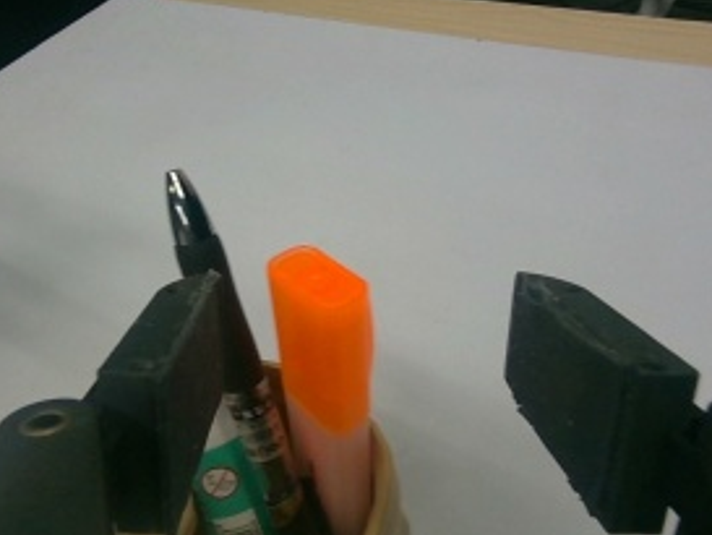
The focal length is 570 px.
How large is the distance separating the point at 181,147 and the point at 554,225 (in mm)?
242

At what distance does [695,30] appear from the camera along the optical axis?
402 millimetres

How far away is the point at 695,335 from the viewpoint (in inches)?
9.37

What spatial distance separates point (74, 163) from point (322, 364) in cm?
35.9

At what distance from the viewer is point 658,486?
2.92 inches

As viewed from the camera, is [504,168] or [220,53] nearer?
[504,168]

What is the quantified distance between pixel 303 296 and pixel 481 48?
358mm

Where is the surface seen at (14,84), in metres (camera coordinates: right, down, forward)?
(-0.300, -0.160, 0.477)

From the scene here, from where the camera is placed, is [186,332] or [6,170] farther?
[6,170]

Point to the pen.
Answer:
(202,236)

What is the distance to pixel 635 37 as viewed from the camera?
409 mm

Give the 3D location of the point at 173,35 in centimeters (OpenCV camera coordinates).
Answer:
(-16.2, -20.5, 49.3)

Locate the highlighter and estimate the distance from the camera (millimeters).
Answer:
[324,348], 92 millimeters

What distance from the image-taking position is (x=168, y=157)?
373 millimetres

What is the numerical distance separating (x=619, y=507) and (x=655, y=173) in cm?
26.6

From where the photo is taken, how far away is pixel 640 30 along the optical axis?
0.414 metres

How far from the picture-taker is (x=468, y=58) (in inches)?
15.57

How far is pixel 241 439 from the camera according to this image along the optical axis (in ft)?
0.445

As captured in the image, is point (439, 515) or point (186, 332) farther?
point (439, 515)
